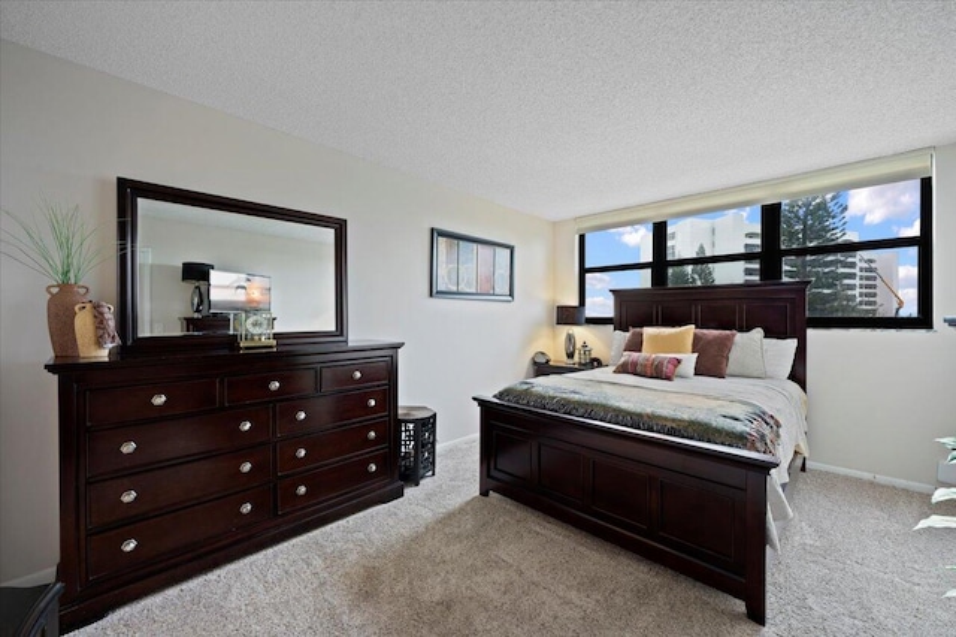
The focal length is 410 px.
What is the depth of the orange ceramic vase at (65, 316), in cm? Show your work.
Opposite edges: (67, 283), (67, 357)
True span ≈ 31.3 cm
Span in pixels = 357 − 283 = 74 px
Distance = focal length × true span ÷ span in pixels = 410 × 31.3 ÷ 74 = 173.4 cm
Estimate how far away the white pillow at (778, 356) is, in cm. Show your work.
Opposite edges: (780, 339), (780, 379)
True span ≈ 33.0 cm
Span in pixels = 379 − 339 = 40 px
Distance = focal length × true span ÷ span in pixels = 410 × 33.0 ÷ 40 = 338.2 cm
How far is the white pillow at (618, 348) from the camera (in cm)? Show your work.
Opposite edges: (621, 331), (612, 366)
True span ≈ 37.0 cm
Span in pixels = √((621 − 612)² + (366 − 331)²) = 36 px
Distance = focal length × true span ÷ span in pixels = 410 × 37.0 ÷ 36 = 421.4 cm
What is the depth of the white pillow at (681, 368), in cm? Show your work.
Opposite edges: (655, 354), (696, 353)
True span ≈ 32.6 cm
Span in pixels = √((696 − 655)² + (354 − 353)²) = 41 px
Distance = focal length × true span ÷ span in pixels = 410 × 32.6 ÷ 41 = 326.0 cm
